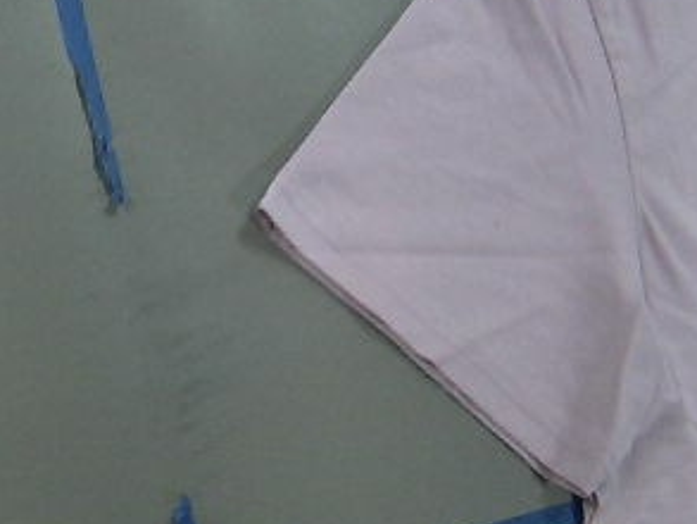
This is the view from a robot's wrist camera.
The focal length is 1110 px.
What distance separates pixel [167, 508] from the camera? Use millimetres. It's roughly 371 millimetres from the lens.
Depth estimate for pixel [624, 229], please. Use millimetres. Looks like 481 millimetres.
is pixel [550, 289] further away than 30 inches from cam no
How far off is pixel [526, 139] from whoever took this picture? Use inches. That's 18.7 inches.
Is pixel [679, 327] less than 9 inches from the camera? no
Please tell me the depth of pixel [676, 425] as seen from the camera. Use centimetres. Roughly 46.7 centimetres from the viewpoint.
